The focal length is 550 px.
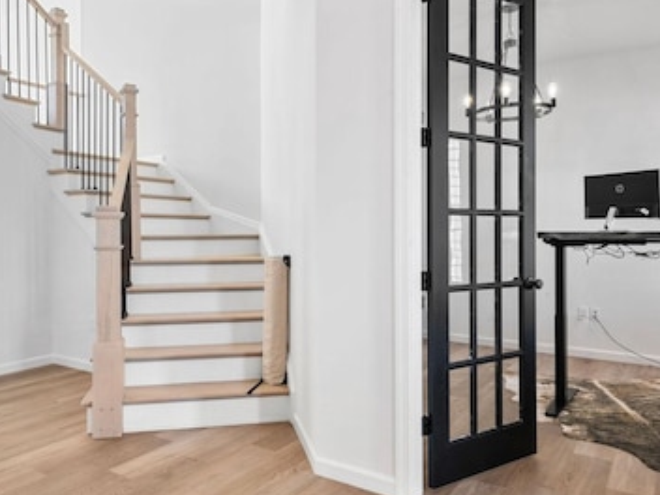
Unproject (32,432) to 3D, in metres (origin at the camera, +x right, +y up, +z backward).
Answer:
(-1.67, -1.04, -2.94)

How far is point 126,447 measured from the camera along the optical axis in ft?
9.02

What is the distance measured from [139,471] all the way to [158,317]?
1.16 metres

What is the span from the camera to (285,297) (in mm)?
3250

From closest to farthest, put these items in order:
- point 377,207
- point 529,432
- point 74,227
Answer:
point 377,207
point 529,432
point 74,227

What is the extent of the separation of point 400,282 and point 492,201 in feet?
2.35

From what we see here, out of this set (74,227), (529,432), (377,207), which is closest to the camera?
(377,207)

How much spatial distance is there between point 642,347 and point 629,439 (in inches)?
82.3

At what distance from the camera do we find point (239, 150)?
518cm

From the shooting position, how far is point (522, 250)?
2708 millimetres

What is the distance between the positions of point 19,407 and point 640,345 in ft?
15.8

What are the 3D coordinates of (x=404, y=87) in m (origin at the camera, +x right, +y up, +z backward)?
(0.30, 0.66, -2.28)

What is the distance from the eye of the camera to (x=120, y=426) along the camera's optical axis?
290 cm

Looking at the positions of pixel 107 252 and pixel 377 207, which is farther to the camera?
pixel 107 252

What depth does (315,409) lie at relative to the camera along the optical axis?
2531 mm

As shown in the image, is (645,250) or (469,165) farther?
(645,250)

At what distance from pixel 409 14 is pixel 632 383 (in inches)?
128

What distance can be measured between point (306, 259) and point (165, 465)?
1187mm

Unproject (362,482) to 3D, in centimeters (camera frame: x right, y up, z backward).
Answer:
(13, -101, -238)

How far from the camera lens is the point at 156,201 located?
16.7ft

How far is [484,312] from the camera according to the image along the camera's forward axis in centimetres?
263

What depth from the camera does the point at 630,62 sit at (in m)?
4.88

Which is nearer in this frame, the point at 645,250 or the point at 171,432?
the point at 171,432
